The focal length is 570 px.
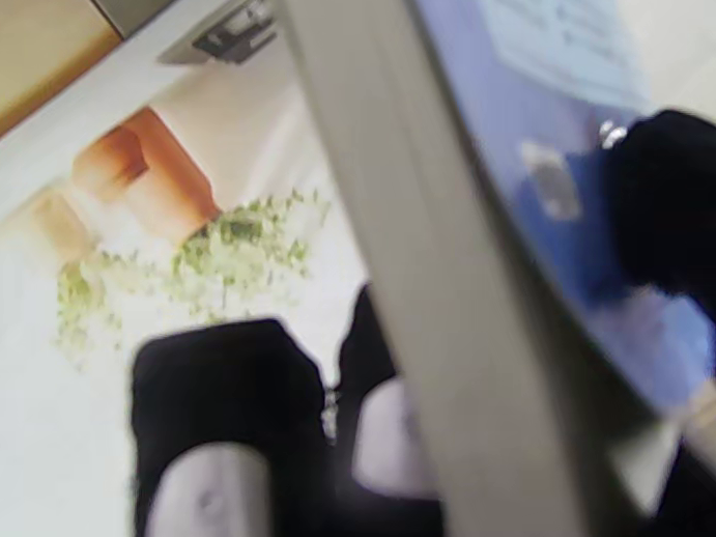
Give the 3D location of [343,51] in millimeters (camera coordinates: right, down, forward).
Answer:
(-2, -30, 79)

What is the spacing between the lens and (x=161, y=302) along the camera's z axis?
549 millimetres

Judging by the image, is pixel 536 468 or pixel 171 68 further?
pixel 171 68

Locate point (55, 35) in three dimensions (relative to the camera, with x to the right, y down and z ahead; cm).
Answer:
(-24.9, -19.4, 51.3)

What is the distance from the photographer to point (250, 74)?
0.527 m

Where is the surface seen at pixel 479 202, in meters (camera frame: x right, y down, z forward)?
(0.015, -0.008, 0.070)

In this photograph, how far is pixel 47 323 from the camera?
554mm

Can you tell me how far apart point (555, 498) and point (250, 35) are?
52.5 cm

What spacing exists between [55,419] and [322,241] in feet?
0.949

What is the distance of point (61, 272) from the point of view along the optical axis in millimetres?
550

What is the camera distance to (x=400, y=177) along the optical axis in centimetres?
7.5

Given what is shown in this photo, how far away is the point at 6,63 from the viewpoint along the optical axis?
0.514 meters

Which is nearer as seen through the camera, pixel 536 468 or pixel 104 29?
pixel 536 468

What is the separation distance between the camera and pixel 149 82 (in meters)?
0.528

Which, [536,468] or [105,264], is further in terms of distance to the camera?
[105,264]

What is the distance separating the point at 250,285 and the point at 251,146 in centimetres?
12.6

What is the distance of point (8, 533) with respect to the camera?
542 millimetres

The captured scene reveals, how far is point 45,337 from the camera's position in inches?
21.84

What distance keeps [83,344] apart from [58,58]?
250mm

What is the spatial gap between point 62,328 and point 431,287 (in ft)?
1.826

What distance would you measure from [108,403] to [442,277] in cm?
54.9
